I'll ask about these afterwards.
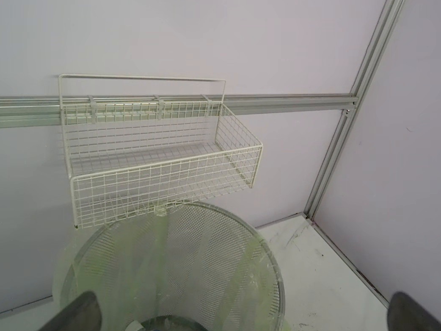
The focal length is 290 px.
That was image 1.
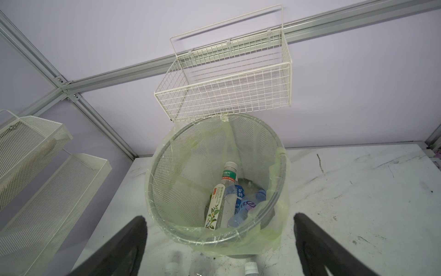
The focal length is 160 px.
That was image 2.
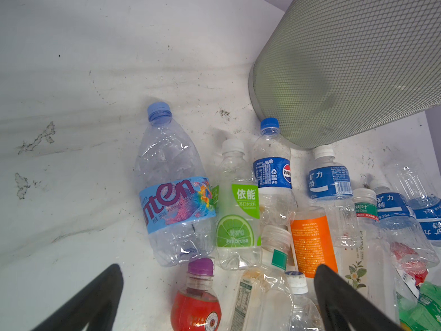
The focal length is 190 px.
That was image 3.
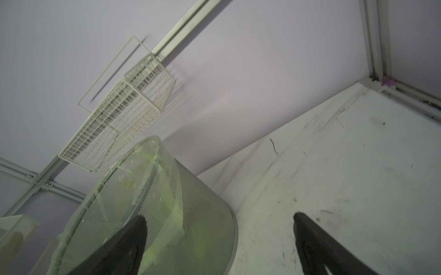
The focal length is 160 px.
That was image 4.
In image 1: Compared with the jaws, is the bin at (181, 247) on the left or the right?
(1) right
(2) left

(2)

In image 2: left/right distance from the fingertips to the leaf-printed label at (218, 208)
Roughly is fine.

Right 4mm.

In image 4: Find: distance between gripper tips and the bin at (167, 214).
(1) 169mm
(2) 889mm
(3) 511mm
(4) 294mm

(1)

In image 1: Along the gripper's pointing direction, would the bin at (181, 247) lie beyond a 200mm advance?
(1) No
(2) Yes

(2)

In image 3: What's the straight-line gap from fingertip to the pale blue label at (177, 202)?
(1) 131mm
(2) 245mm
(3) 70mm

(1)

